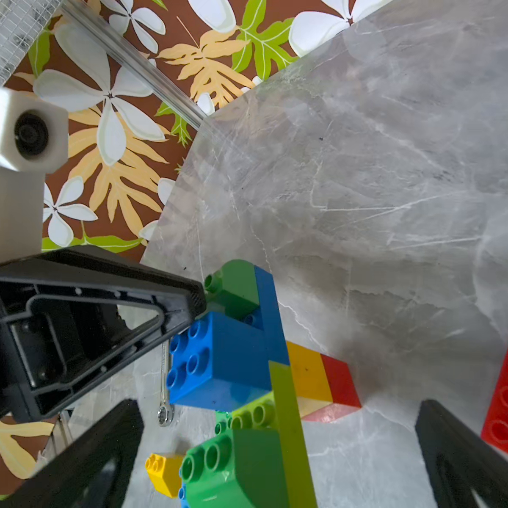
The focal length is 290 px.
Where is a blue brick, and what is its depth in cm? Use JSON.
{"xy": [218, 376], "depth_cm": 12.5}
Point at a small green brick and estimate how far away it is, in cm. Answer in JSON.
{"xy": [232, 471], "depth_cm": 10.6}
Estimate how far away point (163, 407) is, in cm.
35.5
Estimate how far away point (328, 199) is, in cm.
31.3
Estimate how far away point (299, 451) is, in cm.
13.6
